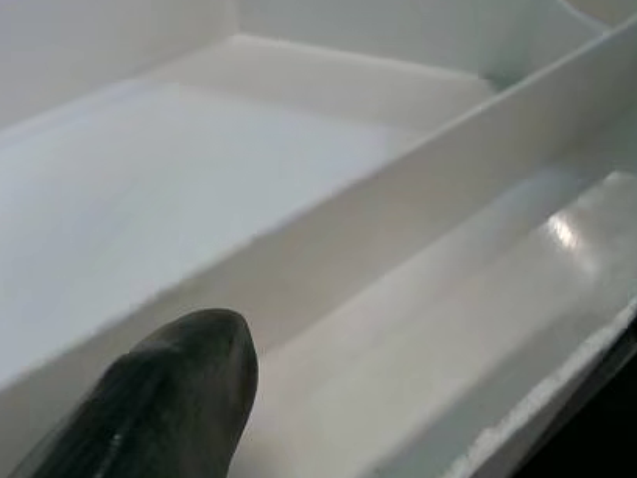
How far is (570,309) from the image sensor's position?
129 mm

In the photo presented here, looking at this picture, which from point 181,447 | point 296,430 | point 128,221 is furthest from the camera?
point 128,221

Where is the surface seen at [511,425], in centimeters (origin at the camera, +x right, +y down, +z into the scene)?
(2.7, 2.7, 8.7)

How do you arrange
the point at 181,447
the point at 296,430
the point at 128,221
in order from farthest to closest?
the point at 128,221 → the point at 296,430 → the point at 181,447

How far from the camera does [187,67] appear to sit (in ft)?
0.670

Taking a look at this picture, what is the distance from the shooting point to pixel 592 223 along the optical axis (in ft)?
0.475

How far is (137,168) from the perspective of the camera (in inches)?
6.74

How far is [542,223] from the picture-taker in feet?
0.479

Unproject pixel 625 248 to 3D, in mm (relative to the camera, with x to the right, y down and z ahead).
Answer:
(70, 2, 139)

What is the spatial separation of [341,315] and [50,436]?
0.071 metres

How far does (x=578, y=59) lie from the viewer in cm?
14.2

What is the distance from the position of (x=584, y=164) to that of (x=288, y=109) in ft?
0.270

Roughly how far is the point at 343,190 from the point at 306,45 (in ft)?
0.346

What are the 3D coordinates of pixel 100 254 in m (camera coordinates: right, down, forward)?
(-0.049, 0.004, 0.150)

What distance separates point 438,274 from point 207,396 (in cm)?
7.0

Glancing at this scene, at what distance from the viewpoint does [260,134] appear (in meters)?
0.176

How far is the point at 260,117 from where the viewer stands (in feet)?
0.595

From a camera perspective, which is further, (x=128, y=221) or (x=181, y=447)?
(x=128, y=221)

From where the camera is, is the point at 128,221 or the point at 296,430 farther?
the point at 128,221

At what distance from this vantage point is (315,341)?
128mm

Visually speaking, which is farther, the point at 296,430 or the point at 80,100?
the point at 80,100

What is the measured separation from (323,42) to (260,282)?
11.6 centimetres

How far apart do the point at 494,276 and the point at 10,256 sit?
0.110 meters
